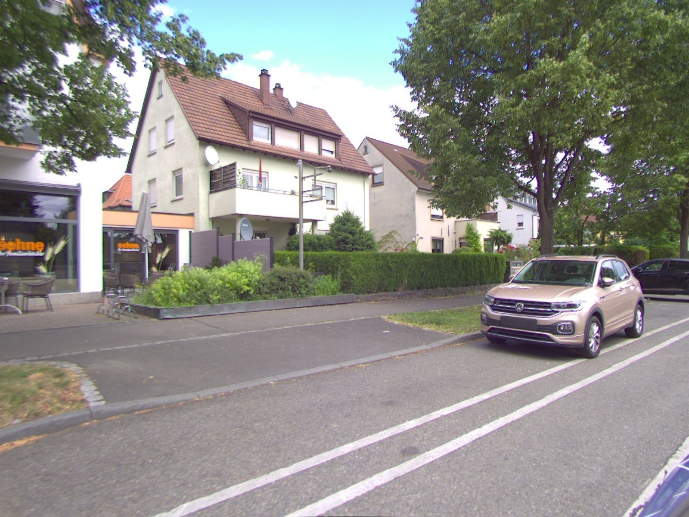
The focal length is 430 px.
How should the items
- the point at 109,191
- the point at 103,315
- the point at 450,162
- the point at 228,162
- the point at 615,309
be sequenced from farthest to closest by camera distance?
the point at 109,191 > the point at 228,162 > the point at 450,162 > the point at 103,315 > the point at 615,309

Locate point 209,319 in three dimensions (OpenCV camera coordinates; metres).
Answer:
(-2.82, 1.21, 8.98)

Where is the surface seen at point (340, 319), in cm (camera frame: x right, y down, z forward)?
(-9, 125, 913)

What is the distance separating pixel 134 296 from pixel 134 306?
2.02ft

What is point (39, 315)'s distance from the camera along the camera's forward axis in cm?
943

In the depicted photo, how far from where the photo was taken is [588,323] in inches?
250

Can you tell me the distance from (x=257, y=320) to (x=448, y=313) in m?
4.76

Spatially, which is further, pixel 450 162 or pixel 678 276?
pixel 678 276

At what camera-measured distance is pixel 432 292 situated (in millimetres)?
14670

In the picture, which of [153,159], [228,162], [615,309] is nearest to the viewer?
[615,309]

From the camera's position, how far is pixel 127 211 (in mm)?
17994

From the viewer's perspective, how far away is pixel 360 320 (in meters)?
9.03

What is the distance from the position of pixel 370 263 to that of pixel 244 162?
11126mm

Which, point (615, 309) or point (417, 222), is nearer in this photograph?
point (615, 309)

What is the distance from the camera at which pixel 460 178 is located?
36.2 ft

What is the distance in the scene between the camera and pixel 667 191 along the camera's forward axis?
24.5 meters

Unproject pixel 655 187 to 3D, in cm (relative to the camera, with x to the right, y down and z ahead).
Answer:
(1851, -404, 2523)

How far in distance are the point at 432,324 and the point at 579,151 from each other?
9660mm

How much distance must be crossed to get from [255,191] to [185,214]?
144 inches

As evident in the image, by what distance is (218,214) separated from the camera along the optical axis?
1919cm

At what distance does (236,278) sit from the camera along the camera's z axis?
414 inches

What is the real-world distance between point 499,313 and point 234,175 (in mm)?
14160
